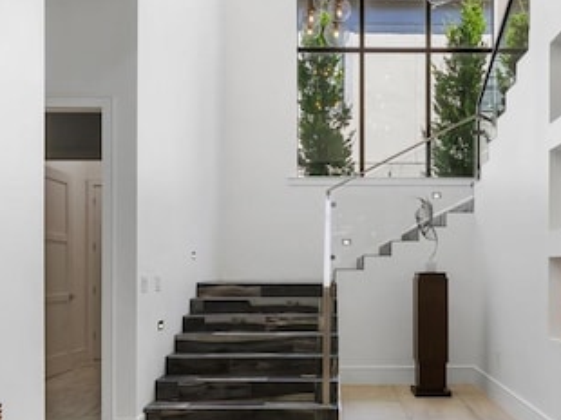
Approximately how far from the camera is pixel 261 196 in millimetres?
8003

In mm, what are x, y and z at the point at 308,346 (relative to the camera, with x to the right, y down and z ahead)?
(260, 1245, 5817)

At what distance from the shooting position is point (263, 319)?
6.24m

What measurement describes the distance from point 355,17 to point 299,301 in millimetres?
4204

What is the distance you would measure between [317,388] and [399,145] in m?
4.26

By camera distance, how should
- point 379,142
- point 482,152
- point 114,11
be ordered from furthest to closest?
point 379,142
point 482,152
point 114,11

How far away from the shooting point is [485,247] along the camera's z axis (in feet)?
21.6

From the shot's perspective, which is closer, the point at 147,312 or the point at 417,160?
the point at 147,312

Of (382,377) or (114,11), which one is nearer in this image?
(114,11)

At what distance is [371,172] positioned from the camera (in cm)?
755

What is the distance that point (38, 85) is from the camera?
332cm

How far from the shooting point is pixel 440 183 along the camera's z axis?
24.5 ft

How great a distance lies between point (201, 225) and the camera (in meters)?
7.15

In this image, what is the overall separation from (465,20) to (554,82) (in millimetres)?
4457

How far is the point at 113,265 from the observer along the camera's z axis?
16.2 ft

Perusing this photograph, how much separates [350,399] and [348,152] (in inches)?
137

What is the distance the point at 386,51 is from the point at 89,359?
5.58 metres

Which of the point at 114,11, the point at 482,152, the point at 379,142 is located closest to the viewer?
the point at 114,11

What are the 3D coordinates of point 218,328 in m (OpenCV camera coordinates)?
(-0.59, 1.15, 6.29)

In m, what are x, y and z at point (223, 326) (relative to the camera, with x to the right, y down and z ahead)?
(-0.54, 1.13, 6.27)

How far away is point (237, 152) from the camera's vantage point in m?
8.11

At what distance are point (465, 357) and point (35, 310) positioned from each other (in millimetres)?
5128
